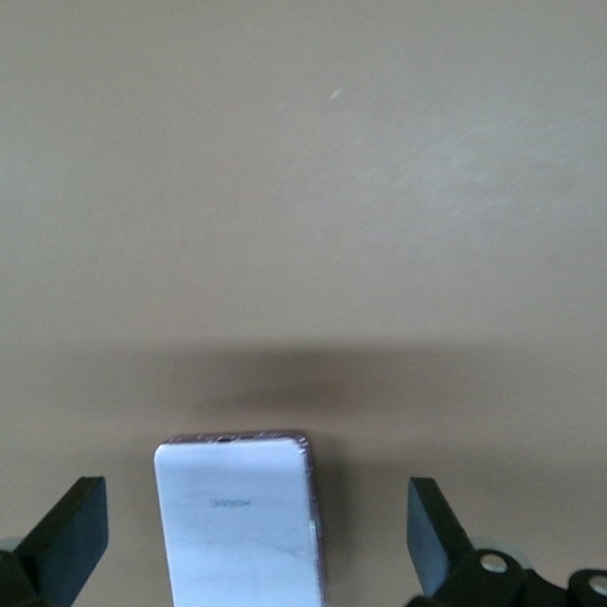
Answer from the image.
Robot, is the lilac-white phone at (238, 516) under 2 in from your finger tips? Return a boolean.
False
